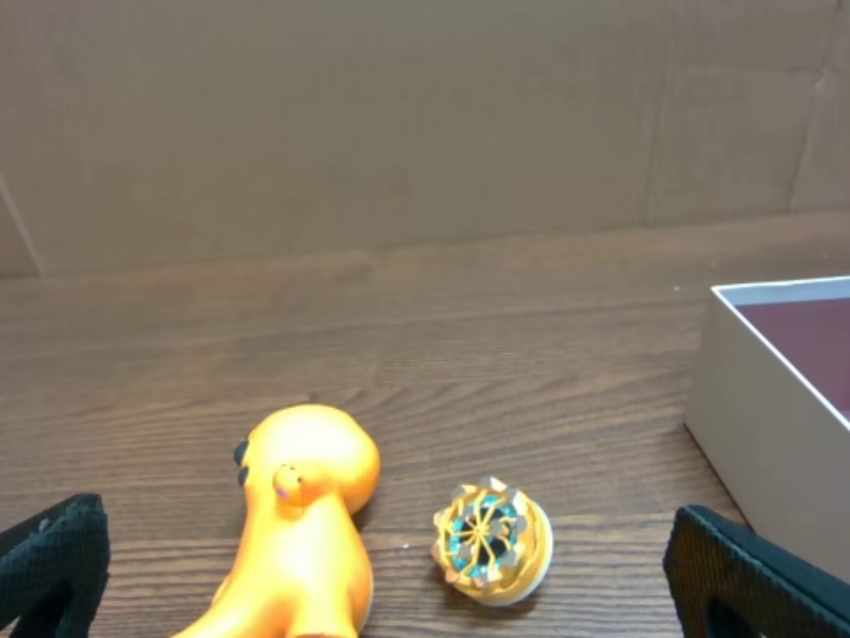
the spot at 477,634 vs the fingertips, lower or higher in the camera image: lower
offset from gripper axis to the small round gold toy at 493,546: 4.4 cm to the right, 12.3 cm down
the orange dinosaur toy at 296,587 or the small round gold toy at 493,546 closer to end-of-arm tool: the orange dinosaur toy
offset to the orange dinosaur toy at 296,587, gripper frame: 3.3 cm to the left, 10.2 cm down, 7.0 cm forward
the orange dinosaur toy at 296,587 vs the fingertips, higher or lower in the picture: lower
